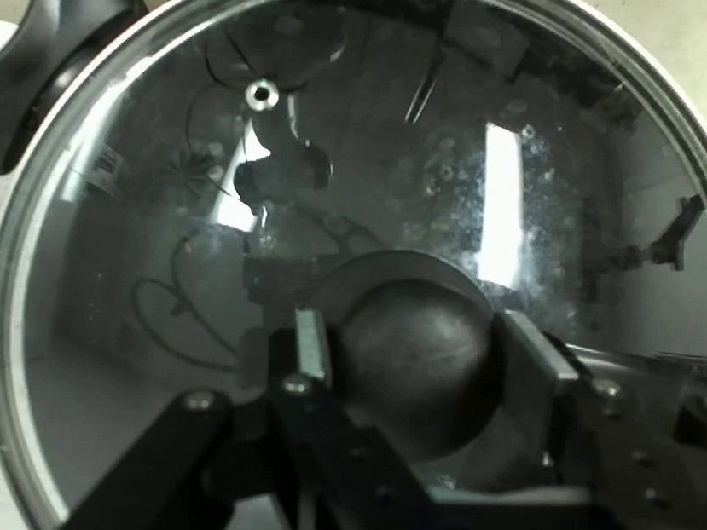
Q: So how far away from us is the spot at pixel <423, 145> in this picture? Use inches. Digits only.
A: 9
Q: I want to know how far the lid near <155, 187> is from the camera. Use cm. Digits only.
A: 21
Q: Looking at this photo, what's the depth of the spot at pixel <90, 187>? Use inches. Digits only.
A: 8
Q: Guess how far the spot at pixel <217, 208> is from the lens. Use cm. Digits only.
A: 21
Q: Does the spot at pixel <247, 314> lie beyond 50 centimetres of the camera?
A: no
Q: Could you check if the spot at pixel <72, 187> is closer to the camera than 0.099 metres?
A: no
